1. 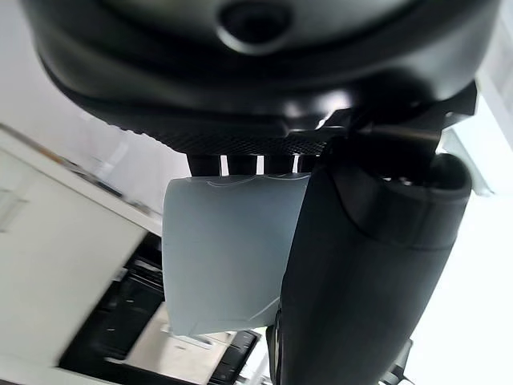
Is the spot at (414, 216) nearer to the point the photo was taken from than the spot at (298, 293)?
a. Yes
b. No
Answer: a. Yes
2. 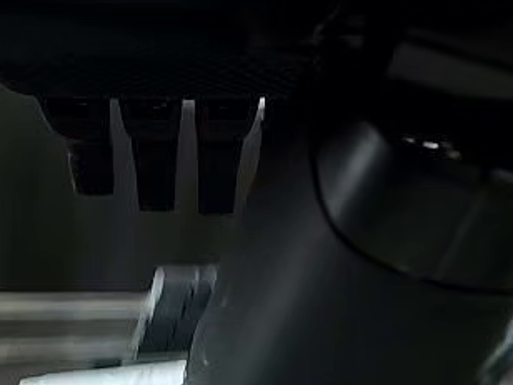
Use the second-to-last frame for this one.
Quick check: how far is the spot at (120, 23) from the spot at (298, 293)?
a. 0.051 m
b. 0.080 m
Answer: b. 0.080 m
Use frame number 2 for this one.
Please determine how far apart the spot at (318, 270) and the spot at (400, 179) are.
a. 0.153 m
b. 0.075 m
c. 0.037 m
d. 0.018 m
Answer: d. 0.018 m
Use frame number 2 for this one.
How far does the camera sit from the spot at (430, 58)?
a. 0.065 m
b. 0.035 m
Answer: a. 0.065 m
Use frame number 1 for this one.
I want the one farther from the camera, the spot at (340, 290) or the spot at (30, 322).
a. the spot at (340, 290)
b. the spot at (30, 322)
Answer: b. the spot at (30, 322)
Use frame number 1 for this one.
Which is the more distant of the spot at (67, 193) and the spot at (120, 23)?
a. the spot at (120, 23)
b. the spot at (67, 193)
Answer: b. the spot at (67, 193)
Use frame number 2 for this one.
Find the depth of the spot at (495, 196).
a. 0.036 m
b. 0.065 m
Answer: b. 0.065 m
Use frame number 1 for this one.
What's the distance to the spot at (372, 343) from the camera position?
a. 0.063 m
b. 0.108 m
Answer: a. 0.063 m
